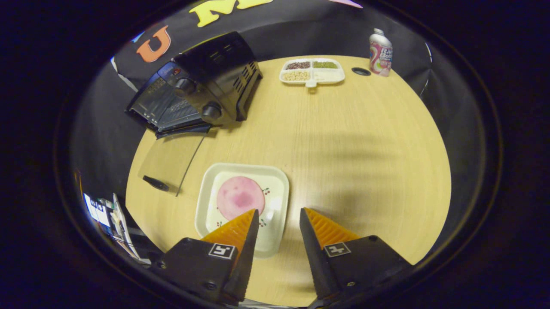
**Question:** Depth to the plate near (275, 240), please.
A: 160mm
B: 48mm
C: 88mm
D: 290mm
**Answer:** A: 160mm

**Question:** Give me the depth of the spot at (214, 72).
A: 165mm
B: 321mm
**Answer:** A: 165mm

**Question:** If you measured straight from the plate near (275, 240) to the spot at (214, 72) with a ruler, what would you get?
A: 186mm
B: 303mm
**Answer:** B: 303mm

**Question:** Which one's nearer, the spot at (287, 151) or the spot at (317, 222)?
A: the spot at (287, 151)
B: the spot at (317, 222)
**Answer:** B: the spot at (317, 222)

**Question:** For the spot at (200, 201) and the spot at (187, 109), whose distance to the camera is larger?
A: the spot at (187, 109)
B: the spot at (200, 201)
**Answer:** A: the spot at (187, 109)

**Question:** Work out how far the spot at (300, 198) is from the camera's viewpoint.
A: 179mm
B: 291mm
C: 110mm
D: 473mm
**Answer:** A: 179mm

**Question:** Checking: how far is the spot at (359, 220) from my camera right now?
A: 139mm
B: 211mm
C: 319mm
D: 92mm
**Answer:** A: 139mm

